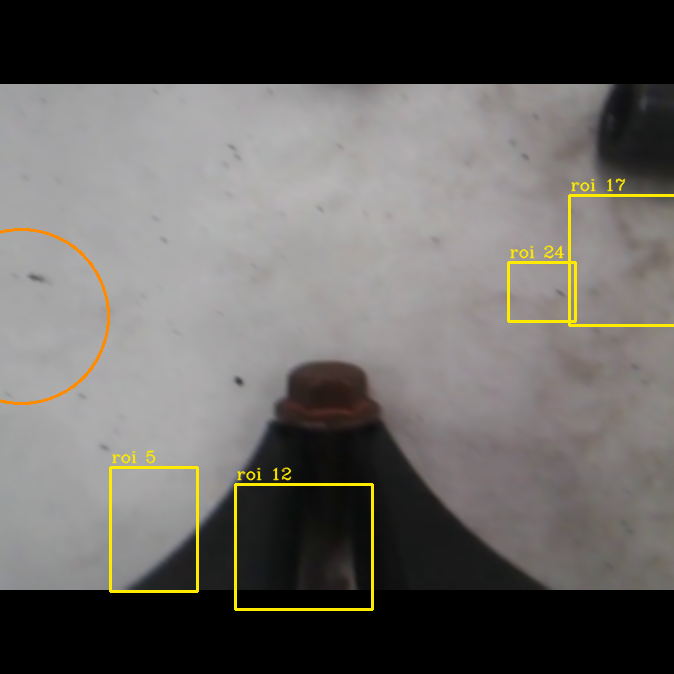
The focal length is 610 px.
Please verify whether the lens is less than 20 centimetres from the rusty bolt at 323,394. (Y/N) Y
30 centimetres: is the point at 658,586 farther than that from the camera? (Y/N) N
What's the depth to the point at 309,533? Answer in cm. 11.5 centimetres
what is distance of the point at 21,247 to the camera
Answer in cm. 12.4 centimetres
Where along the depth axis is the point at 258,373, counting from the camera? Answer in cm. 12.7 centimetres
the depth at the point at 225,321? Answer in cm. 12.6 centimetres
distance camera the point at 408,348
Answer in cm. 12.6 centimetres
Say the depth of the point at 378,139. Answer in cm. 12.1 centimetres
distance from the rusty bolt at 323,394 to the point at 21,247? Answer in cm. 7.0 centimetres
